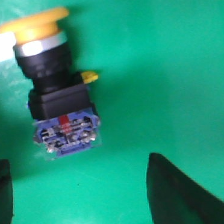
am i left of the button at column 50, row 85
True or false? False
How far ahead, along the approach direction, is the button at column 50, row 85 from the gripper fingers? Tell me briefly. Roughly 0.044 m.
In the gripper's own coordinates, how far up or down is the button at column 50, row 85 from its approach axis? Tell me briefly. 0.025 m up relative to the gripper axis.
